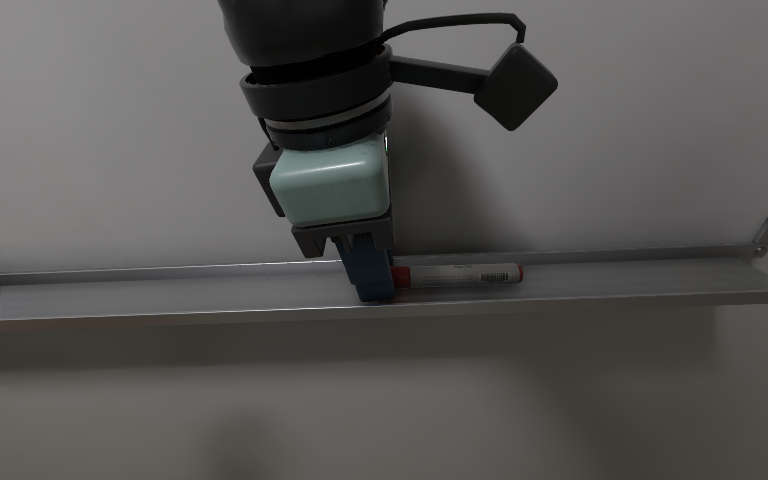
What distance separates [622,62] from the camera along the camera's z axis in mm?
188

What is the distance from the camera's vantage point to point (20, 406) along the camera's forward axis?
0.39 metres

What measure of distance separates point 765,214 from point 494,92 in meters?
0.31

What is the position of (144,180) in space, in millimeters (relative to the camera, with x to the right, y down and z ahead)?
(-194, -48, 226)

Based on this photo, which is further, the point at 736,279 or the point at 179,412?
the point at 179,412

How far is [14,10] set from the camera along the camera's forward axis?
0.571 feet

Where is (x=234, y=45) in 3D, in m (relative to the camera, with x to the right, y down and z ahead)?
(-0.055, -0.072, 0.103)

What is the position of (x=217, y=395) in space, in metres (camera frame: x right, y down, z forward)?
(-0.227, 0.212, 0.379)

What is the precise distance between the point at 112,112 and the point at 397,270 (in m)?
0.24

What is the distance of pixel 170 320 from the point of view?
21.3 cm

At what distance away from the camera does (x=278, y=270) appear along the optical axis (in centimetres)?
26.3

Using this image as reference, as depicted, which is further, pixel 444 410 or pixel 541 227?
pixel 444 410

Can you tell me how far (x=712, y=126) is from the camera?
0.679 ft

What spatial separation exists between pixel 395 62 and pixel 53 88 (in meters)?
0.25

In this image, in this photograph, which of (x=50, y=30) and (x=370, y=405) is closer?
(x=50, y=30)

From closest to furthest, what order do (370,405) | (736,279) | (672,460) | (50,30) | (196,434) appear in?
(50,30) → (736,279) → (370,405) → (196,434) → (672,460)

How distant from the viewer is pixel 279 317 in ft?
0.69

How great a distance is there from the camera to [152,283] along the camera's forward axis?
10.31 inches

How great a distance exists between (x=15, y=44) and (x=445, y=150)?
0.972ft

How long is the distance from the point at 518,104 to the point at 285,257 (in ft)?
0.72

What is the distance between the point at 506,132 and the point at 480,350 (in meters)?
0.25

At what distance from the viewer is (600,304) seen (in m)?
0.21

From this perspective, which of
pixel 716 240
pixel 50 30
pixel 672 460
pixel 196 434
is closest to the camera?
pixel 50 30
